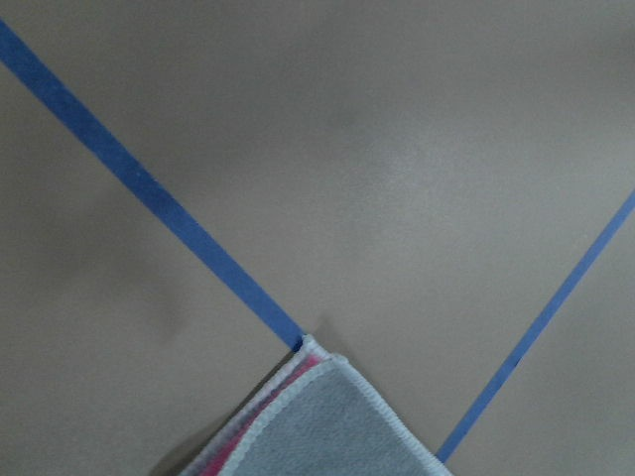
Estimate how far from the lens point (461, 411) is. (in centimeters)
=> 26.4 centimeters
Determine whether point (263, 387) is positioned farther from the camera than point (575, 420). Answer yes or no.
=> no
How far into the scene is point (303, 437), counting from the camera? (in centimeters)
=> 21.9 centimeters
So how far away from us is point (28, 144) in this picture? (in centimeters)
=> 16.7 centimeters
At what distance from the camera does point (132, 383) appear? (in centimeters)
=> 19.1 centimeters
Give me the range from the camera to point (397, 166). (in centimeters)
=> 23.1 centimeters
